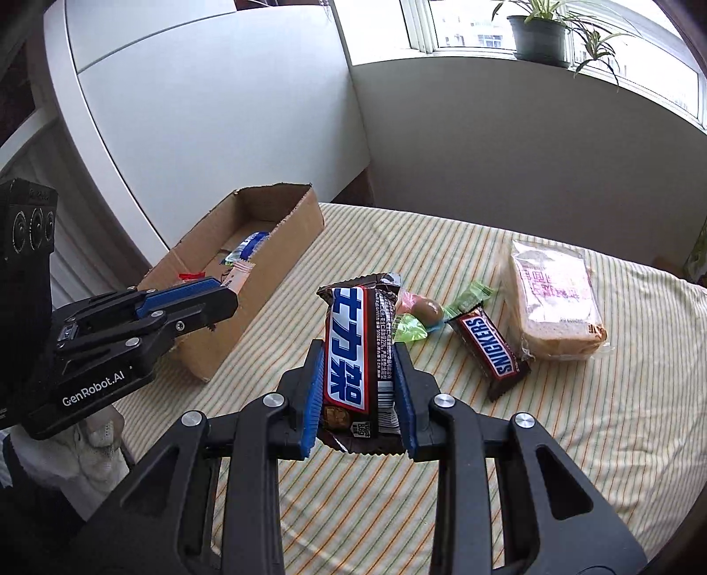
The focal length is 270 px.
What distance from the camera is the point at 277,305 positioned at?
0.287m

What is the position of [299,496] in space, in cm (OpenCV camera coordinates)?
(-4.0, 15.7, 14.9)

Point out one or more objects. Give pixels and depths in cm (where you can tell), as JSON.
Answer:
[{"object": "striped tablecloth", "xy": [574, 419]}, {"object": "box", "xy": [283, 247], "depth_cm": 29.4}]

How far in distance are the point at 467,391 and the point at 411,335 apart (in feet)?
0.210

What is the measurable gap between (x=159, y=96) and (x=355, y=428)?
0.466m

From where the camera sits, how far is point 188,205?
366 millimetres

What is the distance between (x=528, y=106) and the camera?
432mm

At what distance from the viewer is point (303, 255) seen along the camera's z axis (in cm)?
33.7

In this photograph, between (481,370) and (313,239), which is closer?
(481,370)

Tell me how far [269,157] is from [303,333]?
387 millimetres

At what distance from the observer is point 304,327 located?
25.9 centimetres

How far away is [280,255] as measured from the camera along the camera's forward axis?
293mm

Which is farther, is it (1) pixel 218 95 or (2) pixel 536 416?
(1) pixel 218 95

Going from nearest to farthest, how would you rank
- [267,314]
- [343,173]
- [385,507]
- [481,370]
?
1. [385,507]
2. [481,370]
3. [267,314]
4. [343,173]

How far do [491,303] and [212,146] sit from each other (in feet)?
1.508

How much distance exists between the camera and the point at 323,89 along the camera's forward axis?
1.759ft

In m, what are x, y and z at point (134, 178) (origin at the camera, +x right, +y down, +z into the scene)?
(-0.313, -0.144, 0.273)

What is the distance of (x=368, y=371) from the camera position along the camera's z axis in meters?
0.104
